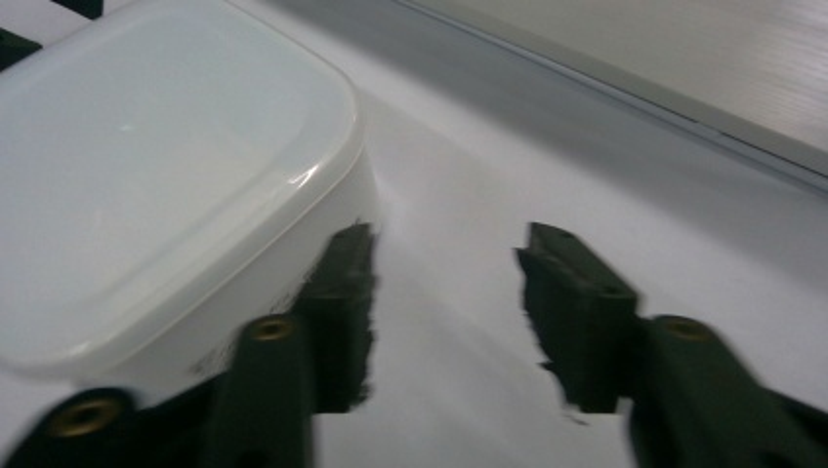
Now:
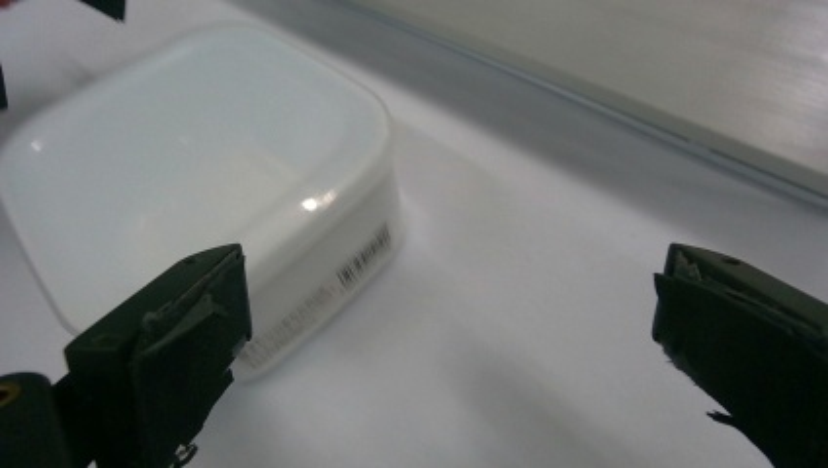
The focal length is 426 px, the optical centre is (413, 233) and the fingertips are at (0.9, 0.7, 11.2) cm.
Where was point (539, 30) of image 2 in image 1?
[537, 0]
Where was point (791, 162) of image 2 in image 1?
[807, 146]
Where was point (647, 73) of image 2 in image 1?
[654, 46]
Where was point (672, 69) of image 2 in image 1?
[681, 42]
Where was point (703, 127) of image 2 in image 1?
[713, 107]
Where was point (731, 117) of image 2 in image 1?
[743, 96]
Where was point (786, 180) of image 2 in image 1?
[800, 165]
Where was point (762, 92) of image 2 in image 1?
[778, 67]
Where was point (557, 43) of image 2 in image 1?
[556, 15]
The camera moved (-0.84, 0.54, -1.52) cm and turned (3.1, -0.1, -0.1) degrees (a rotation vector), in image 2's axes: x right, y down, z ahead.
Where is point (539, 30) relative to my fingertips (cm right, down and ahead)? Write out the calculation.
Same point in image 1: (537, 0)
Lens distortion: small
Corrected for the turn = (537, 0) rotated by (-3.1, 0.1, 0.1) degrees = (535, 29)
Parallax in x = 535 - 539 = -4 px, too small to triangulate
Depth ~ 23.7 cm
Right of the camera = (x - centre x) * depth / focal length = (539 - 413) * 23.7 / 426 = 7.0 cm
Down from the camera = (y - centre y) * depth / focal length = (30 - 233) * 23.7 / 426 = -11.3 cm
From the fingertips = (right, down, depth) - fingertips = (7.0, -11.3, 23.7) - (0.9, 0.7, 11.2) = (6.1, -12.0, 12.5) cm
Would the fingertips close on that exact spot? no
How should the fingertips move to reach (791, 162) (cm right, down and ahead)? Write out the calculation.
Same point in image 1: (807, 146)
Lens distortion: small
Corrected for the turn = (807, 146) rotated by (-3.1, 0.1, 0.1) degrees = (805, 170)
Parallax in x = 805 - 791 = 14 px
Pixels from centre = 805 - 413 = 392 px
Depth = (focal length * move right - pixels from centre * move ahead) / parallax = (426 * (-0.84) - 392 * (-1.52)) / 14 = (-357.84 - (-595.84)) / 14 = 238 / 14 = 17.0 cm
Right of the camera ~ 15.3 cm
Down from the camera ~ -2.9 cm
From the fingertips = (right, down, depth) - fingertips = (15.3, -2.9, 17.0) - (0.9, 0.7, 11.2) = (14.4, -3.6, 5.8) cm
Would the fingertips close on that exact spot? no
